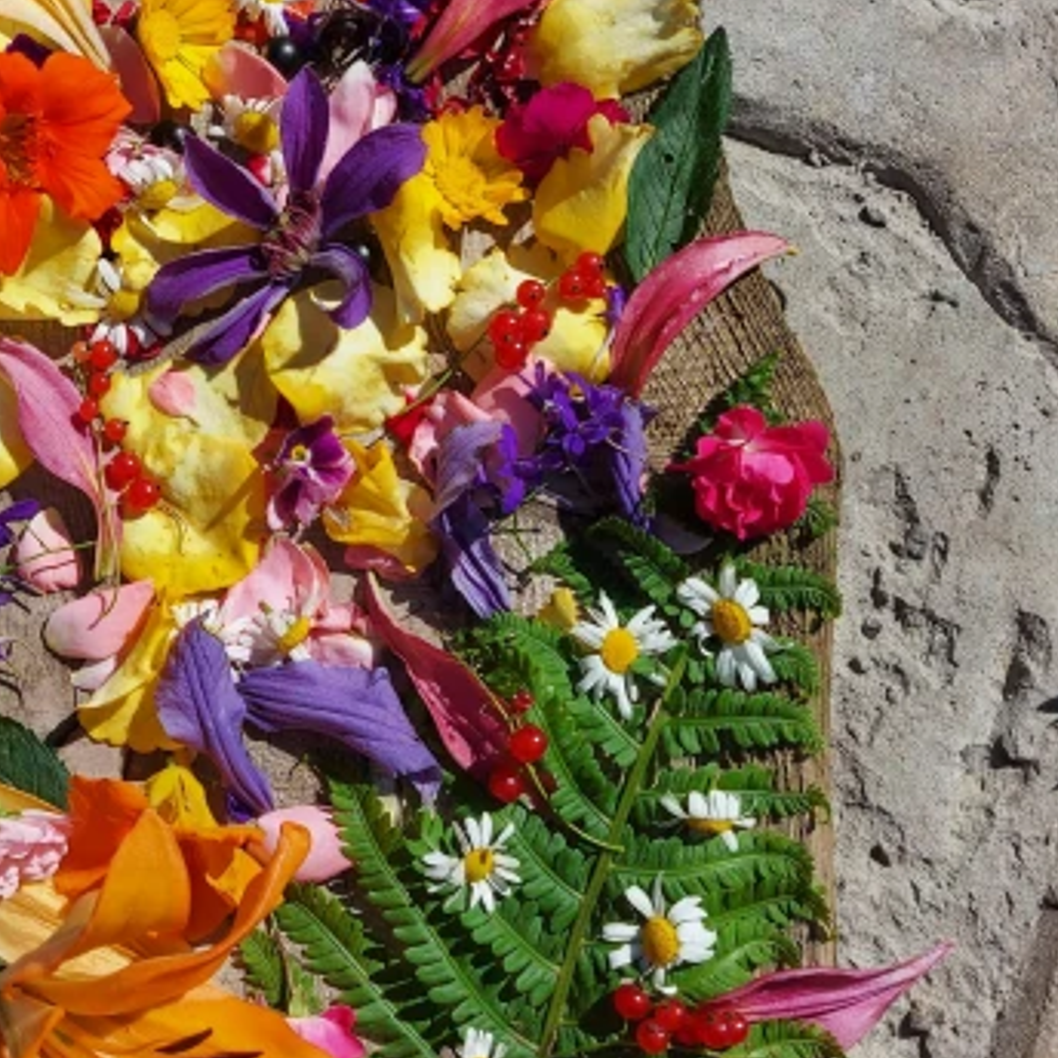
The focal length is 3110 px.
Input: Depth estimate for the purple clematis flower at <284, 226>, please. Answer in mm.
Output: About 844 mm from the camera.
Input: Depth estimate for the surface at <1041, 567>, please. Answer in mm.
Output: About 939 mm from the camera.
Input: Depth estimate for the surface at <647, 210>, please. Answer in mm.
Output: About 863 mm from the camera.
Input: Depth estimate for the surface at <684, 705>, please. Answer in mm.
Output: About 852 mm from the camera.
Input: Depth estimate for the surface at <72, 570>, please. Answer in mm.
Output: About 842 mm from the camera.
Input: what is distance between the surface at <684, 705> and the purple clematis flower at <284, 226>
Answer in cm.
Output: Estimated: 17.1 cm.
